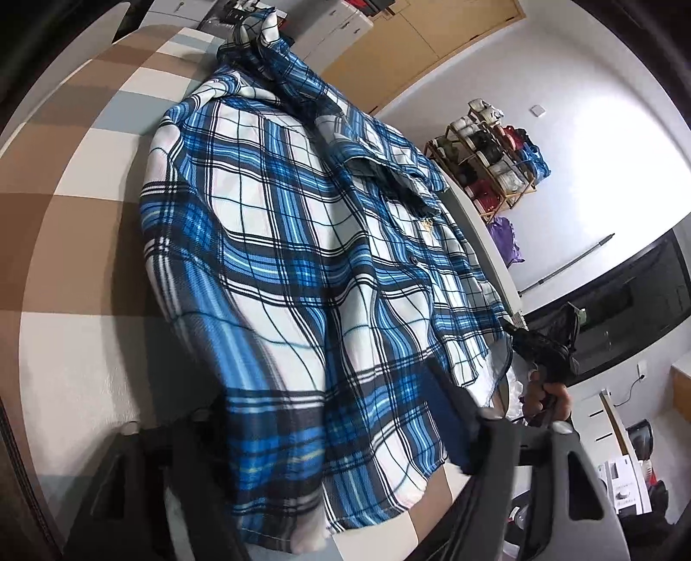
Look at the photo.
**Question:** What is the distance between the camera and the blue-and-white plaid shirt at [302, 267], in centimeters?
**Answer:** Approx. 16.5 cm.

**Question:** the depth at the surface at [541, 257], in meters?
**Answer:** Approx. 1.204 m.

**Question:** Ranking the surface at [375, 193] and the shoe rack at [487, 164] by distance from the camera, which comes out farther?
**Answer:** The shoe rack at [487, 164].

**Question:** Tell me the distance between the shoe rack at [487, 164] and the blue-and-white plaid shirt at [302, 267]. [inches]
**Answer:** Approx. 59.0 in.

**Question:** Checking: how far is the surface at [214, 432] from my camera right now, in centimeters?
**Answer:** Approx. 7.8 cm.

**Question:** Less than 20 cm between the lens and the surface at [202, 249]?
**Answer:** Yes.

